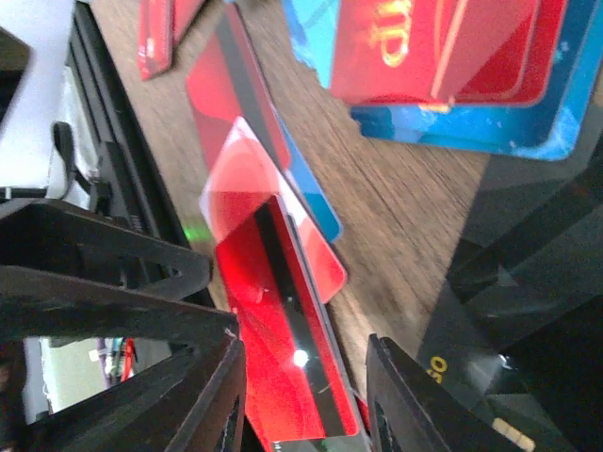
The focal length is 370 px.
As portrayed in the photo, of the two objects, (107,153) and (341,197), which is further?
(107,153)

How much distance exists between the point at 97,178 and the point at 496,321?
30.7 centimetres

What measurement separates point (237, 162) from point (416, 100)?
0.088 meters

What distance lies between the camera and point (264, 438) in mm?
151

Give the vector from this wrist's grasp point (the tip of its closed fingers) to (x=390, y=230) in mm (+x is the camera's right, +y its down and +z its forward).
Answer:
(24, -33, 10)

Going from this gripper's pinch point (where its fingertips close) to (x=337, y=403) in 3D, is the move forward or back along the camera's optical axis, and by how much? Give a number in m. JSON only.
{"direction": "forward", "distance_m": 0.025}

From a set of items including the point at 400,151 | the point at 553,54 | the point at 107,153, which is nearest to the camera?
the point at 553,54

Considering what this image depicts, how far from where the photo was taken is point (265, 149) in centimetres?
14.6

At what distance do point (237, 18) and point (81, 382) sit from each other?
419 millimetres

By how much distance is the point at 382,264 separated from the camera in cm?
10.7

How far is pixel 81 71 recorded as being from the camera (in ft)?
1.201

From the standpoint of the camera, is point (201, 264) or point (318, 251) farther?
point (201, 264)

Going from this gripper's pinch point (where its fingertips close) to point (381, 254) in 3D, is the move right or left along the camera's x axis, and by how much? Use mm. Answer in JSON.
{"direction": "right", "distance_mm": 22}

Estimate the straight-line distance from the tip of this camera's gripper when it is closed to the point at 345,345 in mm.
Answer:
28

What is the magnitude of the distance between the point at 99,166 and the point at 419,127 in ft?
0.916

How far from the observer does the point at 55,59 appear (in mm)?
419

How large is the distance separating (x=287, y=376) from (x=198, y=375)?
7.6 cm

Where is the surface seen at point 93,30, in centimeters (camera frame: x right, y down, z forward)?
(-19.0, -18.0, 33.5)

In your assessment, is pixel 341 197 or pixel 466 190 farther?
pixel 341 197

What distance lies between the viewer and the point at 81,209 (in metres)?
0.163

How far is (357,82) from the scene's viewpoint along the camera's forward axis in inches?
4.25

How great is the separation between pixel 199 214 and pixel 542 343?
0.156m

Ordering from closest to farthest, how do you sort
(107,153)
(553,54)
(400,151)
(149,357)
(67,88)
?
(553,54) → (400,151) → (149,357) → (107,153) → (67,88)

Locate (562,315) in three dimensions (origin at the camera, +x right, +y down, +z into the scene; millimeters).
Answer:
(54, 19, 75)

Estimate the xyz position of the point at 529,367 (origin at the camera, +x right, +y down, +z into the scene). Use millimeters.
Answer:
(50, 31, 80)

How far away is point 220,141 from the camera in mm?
171

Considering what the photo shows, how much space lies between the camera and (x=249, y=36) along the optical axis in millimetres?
153
